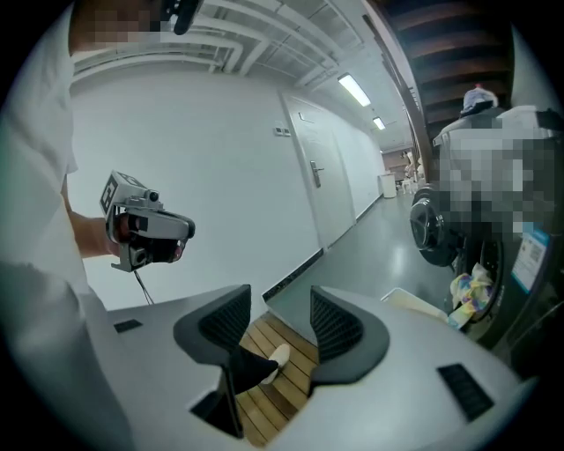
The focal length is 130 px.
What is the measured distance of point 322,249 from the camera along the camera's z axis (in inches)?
63.94

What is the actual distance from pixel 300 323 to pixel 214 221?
91.7 centimetres

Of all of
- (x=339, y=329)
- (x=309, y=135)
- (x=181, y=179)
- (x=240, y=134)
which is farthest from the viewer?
(x=309, y=135)

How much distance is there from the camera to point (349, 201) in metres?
2.15

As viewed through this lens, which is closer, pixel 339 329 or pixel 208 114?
pixel 339 329

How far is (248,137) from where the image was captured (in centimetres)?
102.4

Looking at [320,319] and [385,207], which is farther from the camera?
[385,207]

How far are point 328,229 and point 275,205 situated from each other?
0.88 metres

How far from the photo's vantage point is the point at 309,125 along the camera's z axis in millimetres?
1557

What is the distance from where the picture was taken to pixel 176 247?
0.19m

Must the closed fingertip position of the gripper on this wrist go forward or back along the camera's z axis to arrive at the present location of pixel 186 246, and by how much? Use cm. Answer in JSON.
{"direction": "forward", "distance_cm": 64.2}

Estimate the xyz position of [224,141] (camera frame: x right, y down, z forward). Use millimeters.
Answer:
(-456, -648, 898)

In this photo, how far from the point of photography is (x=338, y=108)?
2252mm

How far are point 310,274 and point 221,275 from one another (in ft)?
2.80

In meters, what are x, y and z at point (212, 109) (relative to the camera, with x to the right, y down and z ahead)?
(-0.570, -0.936, 0.815)

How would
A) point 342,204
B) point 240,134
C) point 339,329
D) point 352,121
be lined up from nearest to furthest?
point 339,329, point 240,134, point 342,204, point 352,121

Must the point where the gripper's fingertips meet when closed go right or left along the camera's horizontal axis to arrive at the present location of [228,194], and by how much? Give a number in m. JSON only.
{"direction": "left", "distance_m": 0.391}

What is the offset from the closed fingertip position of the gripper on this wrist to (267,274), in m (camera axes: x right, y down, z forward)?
(-0.126, 0.390, 1.020)

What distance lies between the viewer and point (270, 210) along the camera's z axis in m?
1.16

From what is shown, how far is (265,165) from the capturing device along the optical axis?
44.62 inches

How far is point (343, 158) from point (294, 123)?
1.18 meters

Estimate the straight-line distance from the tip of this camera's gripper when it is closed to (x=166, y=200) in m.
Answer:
0.94

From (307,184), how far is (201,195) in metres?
1.10

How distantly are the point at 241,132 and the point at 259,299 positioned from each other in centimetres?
145.7

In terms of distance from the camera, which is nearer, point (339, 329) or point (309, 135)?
point (339, 329)

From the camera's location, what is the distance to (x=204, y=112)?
78.0 centimetres

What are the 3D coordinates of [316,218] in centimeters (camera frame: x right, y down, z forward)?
(40.4, -7.1, 154.4)
